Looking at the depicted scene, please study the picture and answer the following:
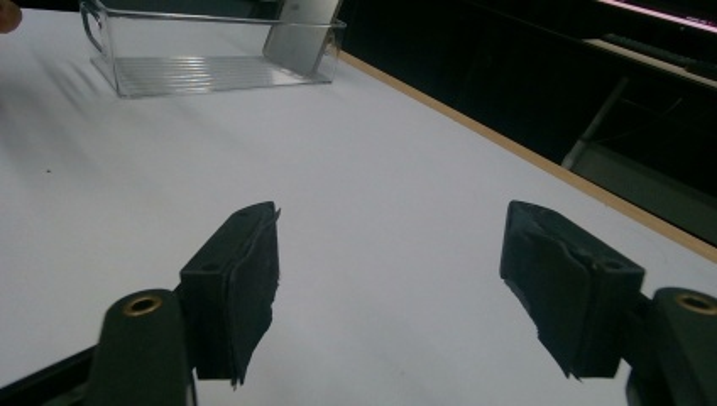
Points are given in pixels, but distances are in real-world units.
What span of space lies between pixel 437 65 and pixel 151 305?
1629 millimetres

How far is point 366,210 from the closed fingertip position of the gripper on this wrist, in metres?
0.166

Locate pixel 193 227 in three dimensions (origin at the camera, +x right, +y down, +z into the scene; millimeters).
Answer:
(-100, 15, 224)

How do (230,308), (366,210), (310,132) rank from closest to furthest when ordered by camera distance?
(230,308)
(366,210)
(310,132)

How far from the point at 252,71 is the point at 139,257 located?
27.4 centimetres

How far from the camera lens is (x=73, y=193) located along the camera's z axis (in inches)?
8.78

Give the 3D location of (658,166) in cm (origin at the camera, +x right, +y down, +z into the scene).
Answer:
(125.4, -15.0, 151.9)

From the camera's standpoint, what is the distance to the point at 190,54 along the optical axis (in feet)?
1.142

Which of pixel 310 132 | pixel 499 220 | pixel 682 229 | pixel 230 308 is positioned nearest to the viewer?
pixel 230 308

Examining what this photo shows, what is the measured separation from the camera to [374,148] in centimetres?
36.4

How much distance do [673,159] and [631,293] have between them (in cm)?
189.6

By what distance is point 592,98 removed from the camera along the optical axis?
4.769ft

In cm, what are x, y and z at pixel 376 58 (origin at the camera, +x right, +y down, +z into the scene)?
(8.5, -65.7, 167.2)

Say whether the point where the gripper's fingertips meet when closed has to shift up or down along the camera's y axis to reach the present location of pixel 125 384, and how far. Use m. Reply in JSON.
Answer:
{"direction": "down", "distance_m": 0.017}

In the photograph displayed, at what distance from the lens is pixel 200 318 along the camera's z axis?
6.5 centimetres

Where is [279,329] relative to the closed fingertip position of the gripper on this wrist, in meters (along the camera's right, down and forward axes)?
(-0.048, 0.057, 0.071)

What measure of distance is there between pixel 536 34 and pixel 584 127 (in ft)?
2.201

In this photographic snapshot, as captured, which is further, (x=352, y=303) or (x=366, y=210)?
(x=366, y=210)

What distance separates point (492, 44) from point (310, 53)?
4.085ft

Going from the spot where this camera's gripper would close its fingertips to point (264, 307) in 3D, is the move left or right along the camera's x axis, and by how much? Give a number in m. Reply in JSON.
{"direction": "left", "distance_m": 0.029}

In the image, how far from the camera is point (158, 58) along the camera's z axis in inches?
13.01

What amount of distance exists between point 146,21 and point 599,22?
169.3 cm

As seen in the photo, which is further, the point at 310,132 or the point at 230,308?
the point at 310,132

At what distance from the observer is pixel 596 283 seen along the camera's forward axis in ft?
0.220

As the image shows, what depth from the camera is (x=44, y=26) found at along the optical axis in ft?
1.332

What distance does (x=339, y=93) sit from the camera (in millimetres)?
458

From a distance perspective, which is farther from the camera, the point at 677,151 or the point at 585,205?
the point at 677,151
